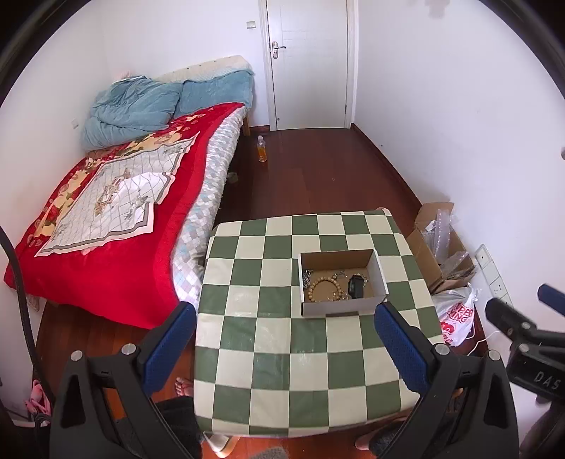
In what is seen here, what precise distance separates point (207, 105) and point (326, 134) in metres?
1.24

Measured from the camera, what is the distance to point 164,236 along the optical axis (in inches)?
21.39

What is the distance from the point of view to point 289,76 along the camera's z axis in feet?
5.60

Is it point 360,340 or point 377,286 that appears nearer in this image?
point 360,340

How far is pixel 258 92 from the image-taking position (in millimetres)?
1833

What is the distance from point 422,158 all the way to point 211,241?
1.28 metres

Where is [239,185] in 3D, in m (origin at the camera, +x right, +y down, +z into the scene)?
(-0.320, -0.388, 1.512)

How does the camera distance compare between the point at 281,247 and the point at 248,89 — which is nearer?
the point at 281,247

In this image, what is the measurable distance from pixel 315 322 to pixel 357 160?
1630 millimetres

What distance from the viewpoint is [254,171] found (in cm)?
163.4

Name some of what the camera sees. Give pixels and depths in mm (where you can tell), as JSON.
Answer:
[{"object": "red cover", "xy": [126, 270], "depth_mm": 484}, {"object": "orange bottle", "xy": [261, 149], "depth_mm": 1650}, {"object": "black watch-like band", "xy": [355, 286]}, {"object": "open cardboard box", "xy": [381, 278], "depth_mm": 418}, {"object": "green-and-cream checkered table", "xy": [282, 339], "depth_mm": 411}, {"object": "wooden bead bracelet", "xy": [320, 287]}]

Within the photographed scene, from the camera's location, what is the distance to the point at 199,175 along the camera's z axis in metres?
0.79

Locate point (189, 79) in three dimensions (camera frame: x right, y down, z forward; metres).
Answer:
(-0.906, -1.536, 1.519)

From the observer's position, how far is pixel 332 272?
0.51 m

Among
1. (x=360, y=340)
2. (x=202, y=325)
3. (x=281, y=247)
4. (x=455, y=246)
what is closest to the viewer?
(x=360, y=340)

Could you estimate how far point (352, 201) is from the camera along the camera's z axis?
1338 mm

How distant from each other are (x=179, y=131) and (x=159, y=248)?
1.13 m

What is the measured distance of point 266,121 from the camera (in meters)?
2.12
